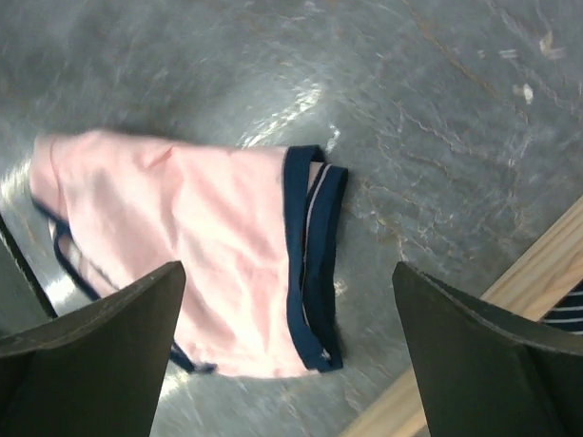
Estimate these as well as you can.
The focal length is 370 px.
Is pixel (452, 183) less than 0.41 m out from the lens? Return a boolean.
true

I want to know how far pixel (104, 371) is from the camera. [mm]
86

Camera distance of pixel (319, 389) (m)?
0.240

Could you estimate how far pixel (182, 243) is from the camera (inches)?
9.7

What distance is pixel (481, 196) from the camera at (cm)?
20.5

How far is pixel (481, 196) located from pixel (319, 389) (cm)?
15.6

